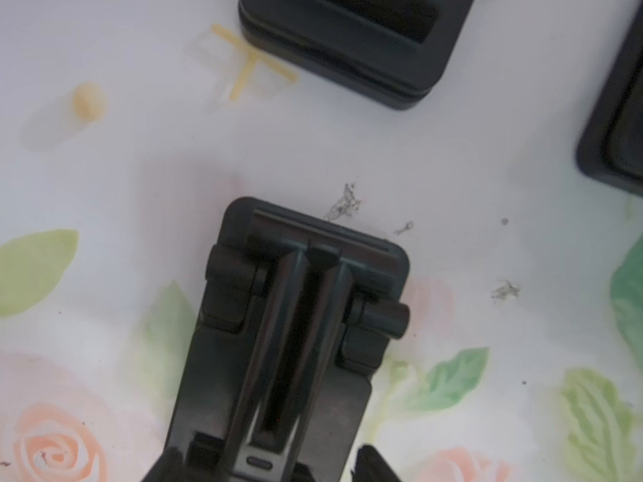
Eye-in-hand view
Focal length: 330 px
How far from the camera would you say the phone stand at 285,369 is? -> 0.105 m
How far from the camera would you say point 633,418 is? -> 0.154 m
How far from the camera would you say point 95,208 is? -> 0.118 m
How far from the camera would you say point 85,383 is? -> 0.123 m
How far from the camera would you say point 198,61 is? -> 0.119 m
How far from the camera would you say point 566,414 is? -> 0.150 m
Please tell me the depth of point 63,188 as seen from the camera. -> 0.116 m
